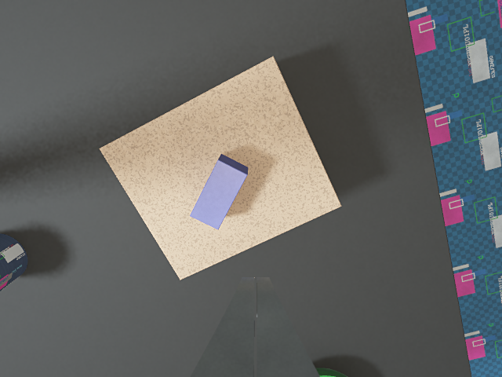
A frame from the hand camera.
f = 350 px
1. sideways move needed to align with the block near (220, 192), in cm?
left: 3.6 centimetres
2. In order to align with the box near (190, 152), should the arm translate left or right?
left
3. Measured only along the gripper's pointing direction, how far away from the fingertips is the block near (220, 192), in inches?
7.5 inches
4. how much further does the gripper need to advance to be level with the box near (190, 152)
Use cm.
22.6 centimetres
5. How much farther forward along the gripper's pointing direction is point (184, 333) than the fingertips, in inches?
12.7 inches
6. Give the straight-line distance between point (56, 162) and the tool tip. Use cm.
42.1 centimetres
